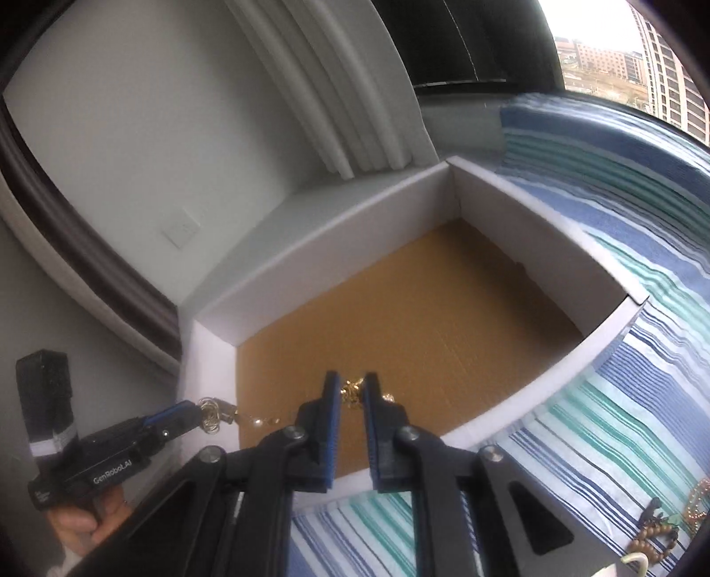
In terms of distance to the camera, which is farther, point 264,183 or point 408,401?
point 264,183

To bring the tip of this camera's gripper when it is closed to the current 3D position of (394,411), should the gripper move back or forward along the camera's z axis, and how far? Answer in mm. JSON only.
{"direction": "back", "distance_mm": 36}

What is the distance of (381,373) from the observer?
26.8cm

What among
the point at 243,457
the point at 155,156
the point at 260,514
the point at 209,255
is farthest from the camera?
the point at 209,255

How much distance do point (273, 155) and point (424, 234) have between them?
0.580 m

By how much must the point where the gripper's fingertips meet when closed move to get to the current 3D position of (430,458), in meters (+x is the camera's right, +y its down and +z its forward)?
(0.021, 0.006, -0.064)

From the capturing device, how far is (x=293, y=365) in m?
0.323

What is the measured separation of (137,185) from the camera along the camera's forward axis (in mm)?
505

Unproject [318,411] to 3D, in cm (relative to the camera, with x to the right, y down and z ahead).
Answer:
(-1.2, 3.8, 9.4)

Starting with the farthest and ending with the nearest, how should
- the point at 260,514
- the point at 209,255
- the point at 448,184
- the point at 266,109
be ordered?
1. the point at 209,255
2. the point at 266,109
3. the point at 448,184
4. the point at 260,514

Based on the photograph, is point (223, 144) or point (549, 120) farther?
point (223, 144)

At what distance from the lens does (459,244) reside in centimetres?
31.6

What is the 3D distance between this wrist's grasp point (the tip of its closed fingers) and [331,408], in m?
0.035

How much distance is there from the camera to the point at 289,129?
658 millimetres

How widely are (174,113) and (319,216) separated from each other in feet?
1.685

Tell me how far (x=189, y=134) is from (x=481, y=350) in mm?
794

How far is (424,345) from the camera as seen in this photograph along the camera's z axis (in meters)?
0.265

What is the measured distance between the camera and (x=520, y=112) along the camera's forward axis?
0.332m

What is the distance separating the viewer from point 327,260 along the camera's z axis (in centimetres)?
32.8

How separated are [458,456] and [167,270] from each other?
0.837m

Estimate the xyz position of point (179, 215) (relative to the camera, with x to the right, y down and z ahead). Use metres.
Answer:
(-0.472, -0.253, 0.615)

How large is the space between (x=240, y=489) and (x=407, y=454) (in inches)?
2.03

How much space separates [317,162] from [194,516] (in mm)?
874

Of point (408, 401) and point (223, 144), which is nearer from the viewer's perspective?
point (408, 401)

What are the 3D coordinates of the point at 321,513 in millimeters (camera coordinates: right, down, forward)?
(-28, 200, 207)

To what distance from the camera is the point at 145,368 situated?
596 millimetres

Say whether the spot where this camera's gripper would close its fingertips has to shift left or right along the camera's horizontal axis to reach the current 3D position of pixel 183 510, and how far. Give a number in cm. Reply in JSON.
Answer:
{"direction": "left", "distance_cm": 4.6}
